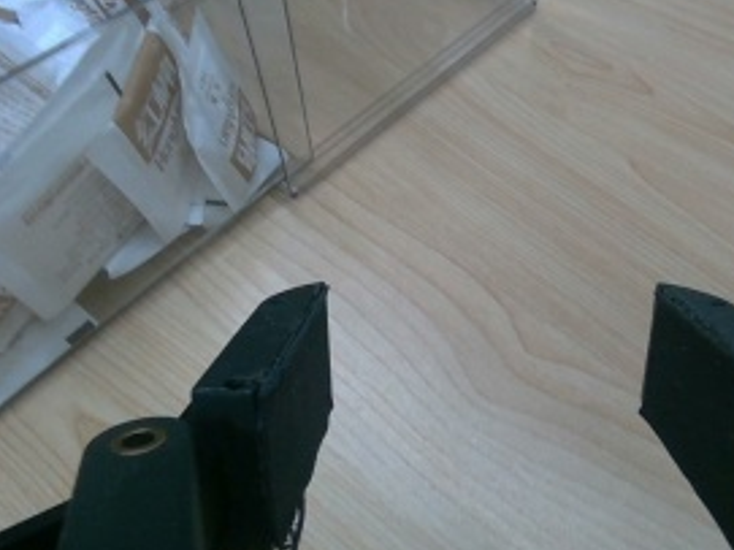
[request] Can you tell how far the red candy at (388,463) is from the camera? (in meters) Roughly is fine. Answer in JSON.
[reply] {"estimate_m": null}
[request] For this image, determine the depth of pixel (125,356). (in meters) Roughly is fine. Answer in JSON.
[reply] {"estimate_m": 0.22}
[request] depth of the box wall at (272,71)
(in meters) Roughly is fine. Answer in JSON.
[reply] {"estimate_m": 0.21}
